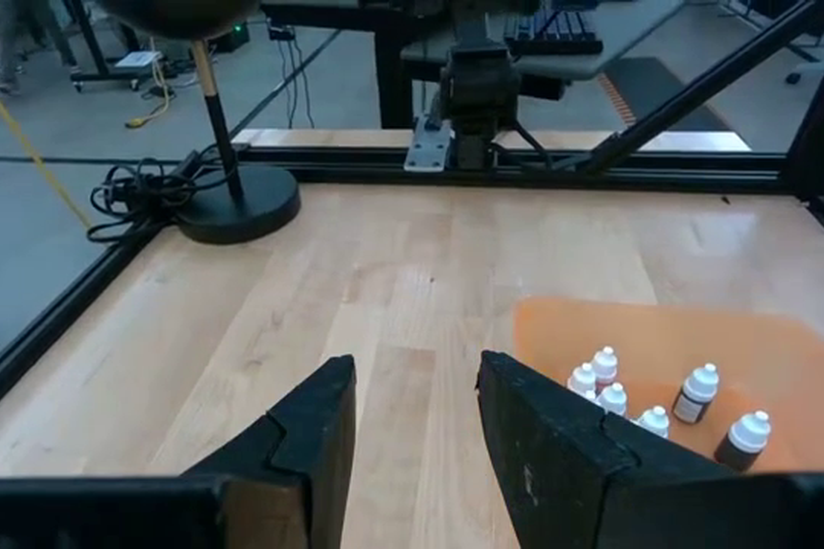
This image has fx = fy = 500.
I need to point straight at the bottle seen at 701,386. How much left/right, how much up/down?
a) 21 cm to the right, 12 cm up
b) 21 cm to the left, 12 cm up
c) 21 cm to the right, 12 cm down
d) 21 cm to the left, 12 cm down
c)
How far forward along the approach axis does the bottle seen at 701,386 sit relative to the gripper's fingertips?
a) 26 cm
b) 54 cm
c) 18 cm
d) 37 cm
c)
